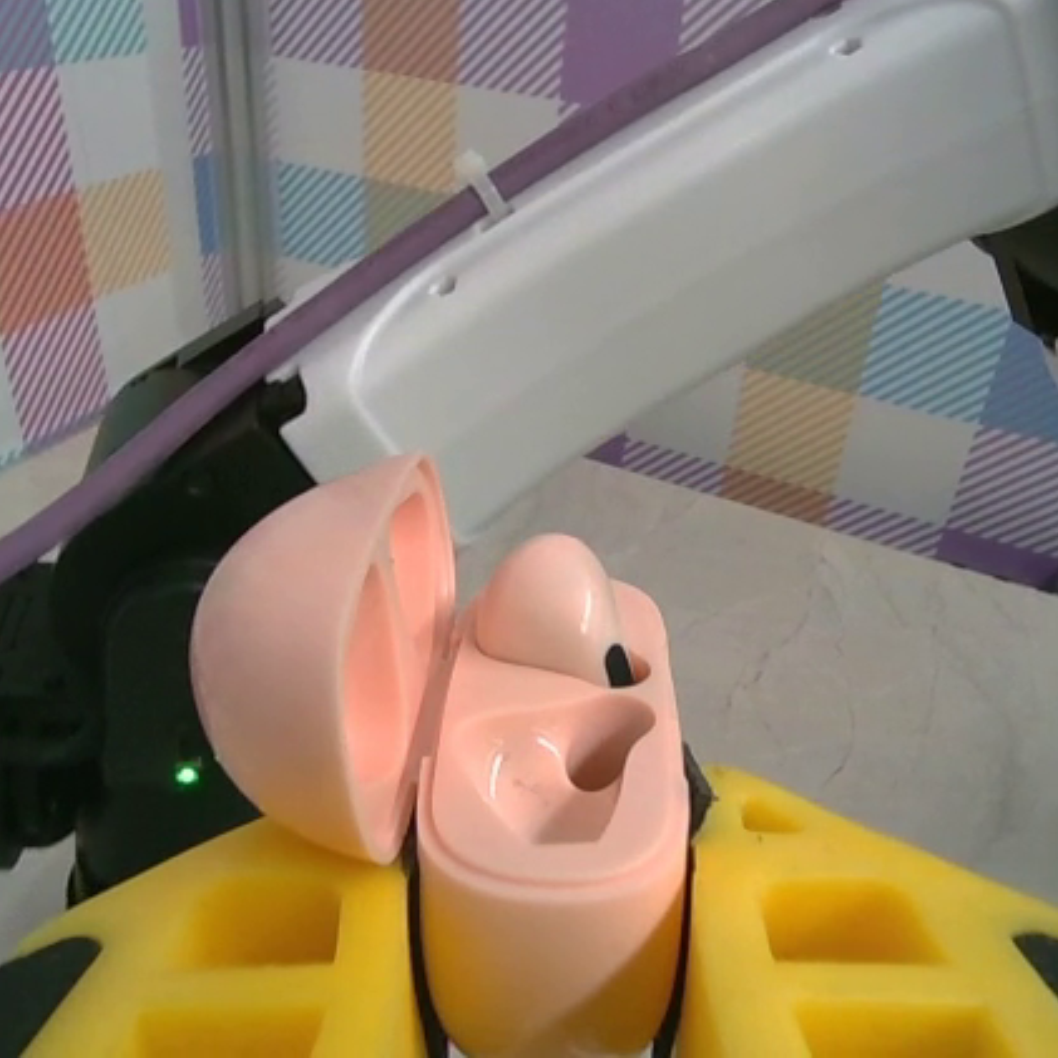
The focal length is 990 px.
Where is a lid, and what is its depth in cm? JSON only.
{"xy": [322, 669], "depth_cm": 6.4}
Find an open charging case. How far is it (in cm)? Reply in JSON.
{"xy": [536, 858], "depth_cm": 6.6}
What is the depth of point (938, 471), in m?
0.744
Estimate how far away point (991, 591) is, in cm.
66.5
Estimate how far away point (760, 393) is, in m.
0.780
